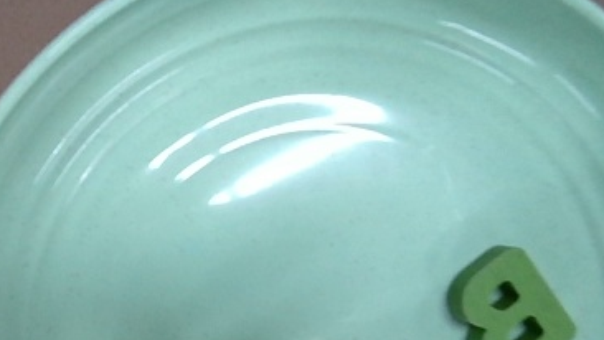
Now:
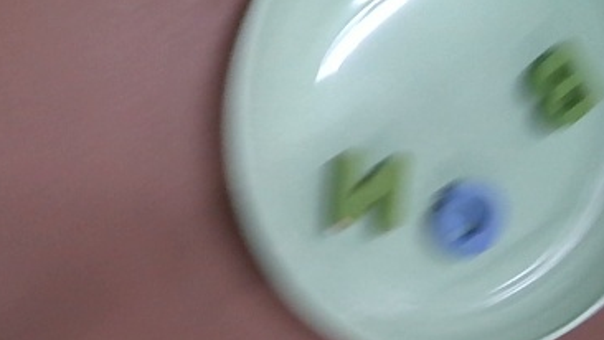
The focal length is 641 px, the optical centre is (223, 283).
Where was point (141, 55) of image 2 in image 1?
out of view
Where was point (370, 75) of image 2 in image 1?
[186, 280]
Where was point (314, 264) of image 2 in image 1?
out of view
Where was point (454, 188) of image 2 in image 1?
out of view
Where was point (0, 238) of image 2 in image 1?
out of view
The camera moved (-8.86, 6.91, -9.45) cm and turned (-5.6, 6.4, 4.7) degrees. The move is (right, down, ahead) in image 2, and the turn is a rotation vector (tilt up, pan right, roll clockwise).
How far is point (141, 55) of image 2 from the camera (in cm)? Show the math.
Match in image 1: out of view, so can't triangulate
Estimated depth ≈ 24.6 cm
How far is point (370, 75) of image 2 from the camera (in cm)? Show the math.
Match in image 1: (186, 280)
Lens distortion: small
Without the rotation = (186, 280) rotated by (5.6, -6.4, -4.7) degrees = (110, 223)
Disparity in x = 110 - 370 = -260 px
Pixels from centre = 110 - 223 = -113 px
Depth = (focal length · move right - pixels from centre · move ahead) / disparity = (641 · (-8.86) - (-113) · (-9.45)) / (-260) = (-5679.26 - 1067.85) / (-260) = -6747.11 / (-260) = 26.0 cm
